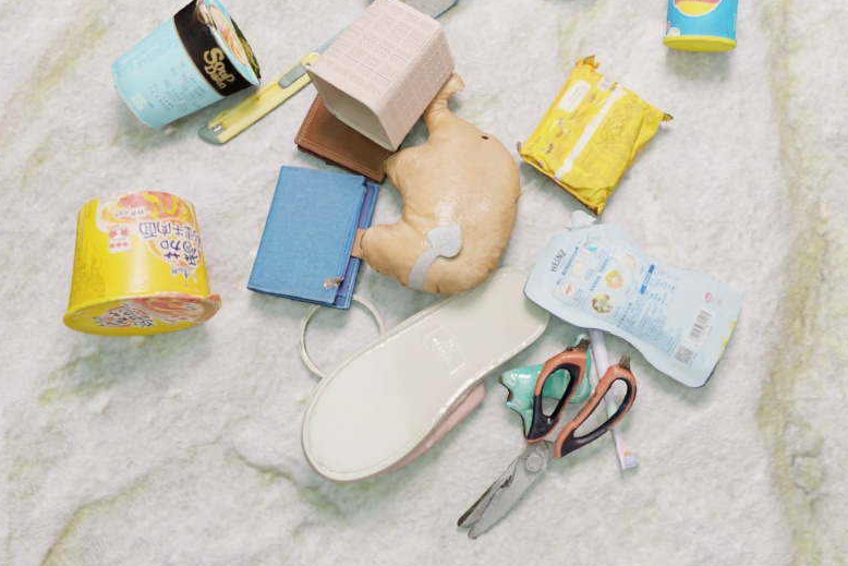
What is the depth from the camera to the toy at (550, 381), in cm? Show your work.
Edges: (506, 406), (589, 365)
True size parallel to the image plane ≈ 8.7 cm
Size in the image = √((589 − 506)² + (406 − 365)²) = 93 px
Focal length ≈ 1000 px
Distance from the camera = focal length × true size ÷ size in the image = 1000 × 8.7 ÷ 93 = 93.5 cm
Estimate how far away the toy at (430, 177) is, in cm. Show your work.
Edges: (460, 75), (381, 274)
True size parallel to the image plane ≈ 20.6 cm
Size in the image = √((460 − 381)² + (274 − 75)²) = 214 px
Distance from the camera = focal length × true size ÷ size in the image = 1000 × 20.6 ÷ 214 = 96.3 cm
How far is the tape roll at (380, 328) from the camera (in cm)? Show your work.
Edges: (300, 359), (373, 304)
True size parallel to the image plane ≈ 8.9 cm
Size in the image = √((373 − 300)² + (359 − 304)²) = 91 px
Distance from the camera = focal length × true size ÷ size in the image = 1000 × 8.9 ÷ 91 = 97.8 cm
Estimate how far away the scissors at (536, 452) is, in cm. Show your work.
Edges: (457, 523), (635, 377)
True size parallel to the image plane ≈ 21.1 cm
Size in the image = √((635 − 457)² + (523 − 377)²) = 230 px
Distance from the camera = focal length × true size ÷ size in the image = 1000 × 21.1 ÷ 230 = 91.7 cm
